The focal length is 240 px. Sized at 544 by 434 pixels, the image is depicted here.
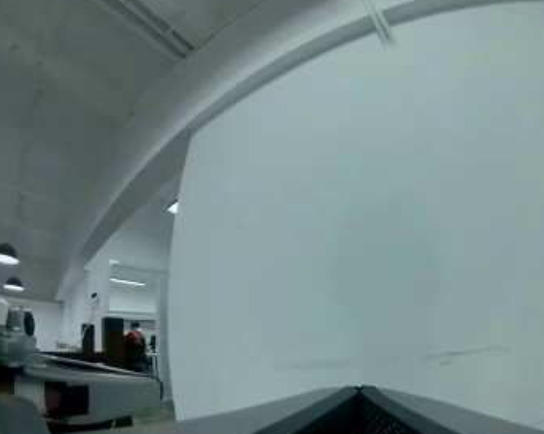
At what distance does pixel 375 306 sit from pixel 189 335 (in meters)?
0.672

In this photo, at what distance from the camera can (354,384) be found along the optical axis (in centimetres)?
37.9

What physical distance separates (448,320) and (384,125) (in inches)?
19.01

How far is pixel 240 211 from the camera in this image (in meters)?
0.800

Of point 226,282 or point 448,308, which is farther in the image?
point 226,282

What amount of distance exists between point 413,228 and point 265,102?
31.07 inches

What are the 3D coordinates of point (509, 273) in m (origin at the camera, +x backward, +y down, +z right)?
(-0.259, 0.077, 0.389)

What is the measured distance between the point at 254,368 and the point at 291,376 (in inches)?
4.84

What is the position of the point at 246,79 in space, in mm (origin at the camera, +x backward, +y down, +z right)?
(-1047, -585, -135)

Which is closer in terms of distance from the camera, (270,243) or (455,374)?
(455,374)

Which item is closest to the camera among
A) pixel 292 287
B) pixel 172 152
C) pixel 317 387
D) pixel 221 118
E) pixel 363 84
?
pixel 317 387

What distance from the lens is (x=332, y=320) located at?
463mm

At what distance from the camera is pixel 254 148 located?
2.890ft

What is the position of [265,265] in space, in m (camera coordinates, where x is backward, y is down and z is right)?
(-0.647, 0.126, -0.020)

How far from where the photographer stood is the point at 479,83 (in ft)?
1.387

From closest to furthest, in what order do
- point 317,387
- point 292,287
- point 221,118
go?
point 317,387, point 292,287, point 221,118

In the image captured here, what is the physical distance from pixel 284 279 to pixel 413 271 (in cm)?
31.4

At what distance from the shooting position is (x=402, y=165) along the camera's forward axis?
1.575ft

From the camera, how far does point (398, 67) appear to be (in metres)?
0.605

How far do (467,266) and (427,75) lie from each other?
1.745ft

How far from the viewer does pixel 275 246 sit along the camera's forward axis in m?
0.646

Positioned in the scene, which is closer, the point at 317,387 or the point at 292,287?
the point at 317,387

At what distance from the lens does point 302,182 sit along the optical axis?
660 millimetres
